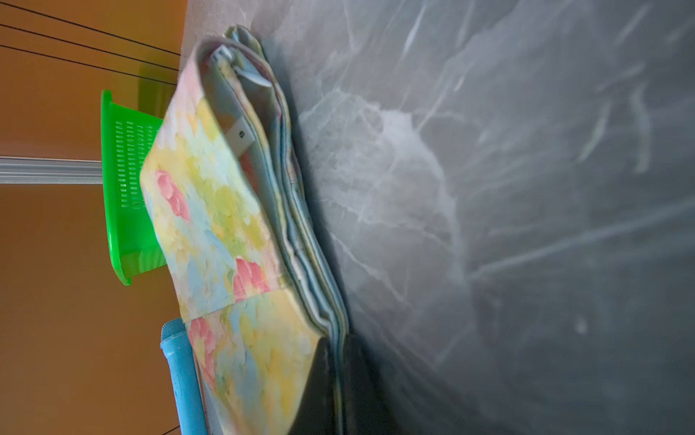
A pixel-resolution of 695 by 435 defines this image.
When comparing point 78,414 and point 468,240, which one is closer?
point 468,240

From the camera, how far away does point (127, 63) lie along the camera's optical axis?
1.393ft

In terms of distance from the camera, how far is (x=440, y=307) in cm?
6.9

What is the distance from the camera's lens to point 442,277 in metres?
0.068

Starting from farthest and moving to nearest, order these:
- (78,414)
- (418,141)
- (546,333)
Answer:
(78,414)
(418,141)
(546,333)

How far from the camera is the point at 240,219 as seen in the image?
117 mm

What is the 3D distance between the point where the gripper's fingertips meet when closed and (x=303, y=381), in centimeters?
2.9

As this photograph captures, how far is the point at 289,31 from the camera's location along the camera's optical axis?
0.124 metres

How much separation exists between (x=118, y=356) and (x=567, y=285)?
816 mm

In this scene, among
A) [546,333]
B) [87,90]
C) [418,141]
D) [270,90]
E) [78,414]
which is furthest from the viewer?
[78,414]

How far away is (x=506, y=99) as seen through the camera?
0.054m

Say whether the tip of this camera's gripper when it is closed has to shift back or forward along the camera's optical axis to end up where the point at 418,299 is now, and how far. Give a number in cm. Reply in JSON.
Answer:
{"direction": "back", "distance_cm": 2.1}

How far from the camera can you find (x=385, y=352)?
0.280 ft

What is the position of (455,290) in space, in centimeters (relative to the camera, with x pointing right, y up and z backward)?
(3.1, -1.9, -6.5)

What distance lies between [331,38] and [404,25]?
0.038 m

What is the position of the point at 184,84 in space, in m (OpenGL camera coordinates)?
(-0.076, 0.058, -0.118)

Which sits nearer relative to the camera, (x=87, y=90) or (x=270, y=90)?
(x=270, y=90)

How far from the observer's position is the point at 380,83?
8.1 cm

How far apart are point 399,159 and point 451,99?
0.068ft

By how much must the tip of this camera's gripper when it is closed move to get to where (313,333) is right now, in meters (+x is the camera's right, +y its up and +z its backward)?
(-0.011, 0.005, -0.004)

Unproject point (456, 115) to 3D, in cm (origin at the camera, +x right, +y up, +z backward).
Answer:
(3.0, 2.3, -6.2)

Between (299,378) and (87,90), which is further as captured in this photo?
(87,90)

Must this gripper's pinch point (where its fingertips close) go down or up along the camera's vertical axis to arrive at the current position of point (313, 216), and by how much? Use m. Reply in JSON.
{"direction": "up", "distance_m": 0.049}

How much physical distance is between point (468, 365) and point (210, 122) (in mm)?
127

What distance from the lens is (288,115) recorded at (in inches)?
4.71

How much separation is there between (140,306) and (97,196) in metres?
0.297

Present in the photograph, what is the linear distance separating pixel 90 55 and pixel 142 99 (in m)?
0.106
